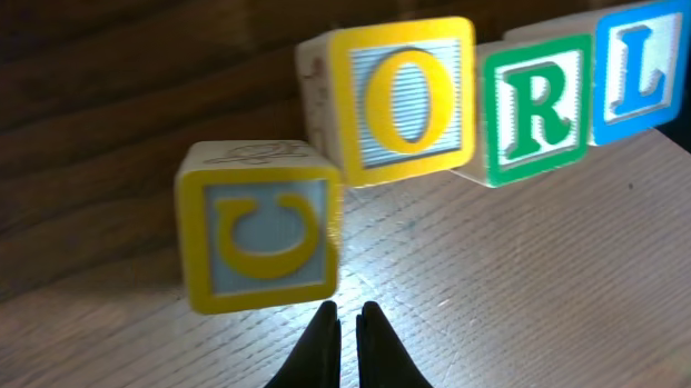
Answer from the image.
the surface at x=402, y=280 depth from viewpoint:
121 mm
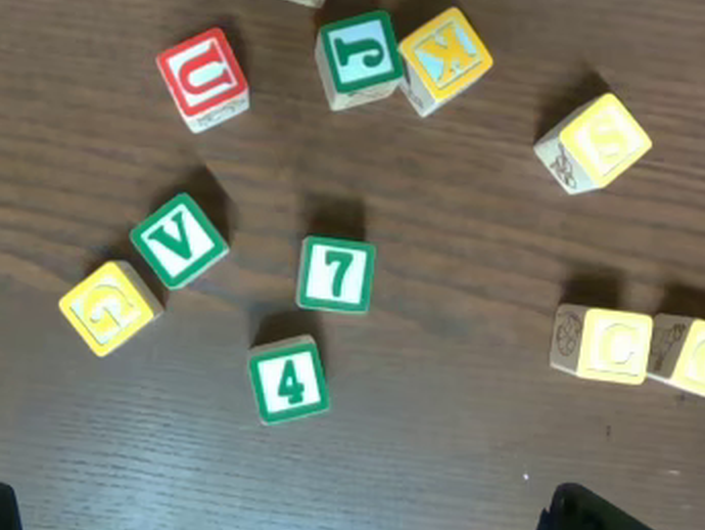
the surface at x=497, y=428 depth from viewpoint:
322 mm
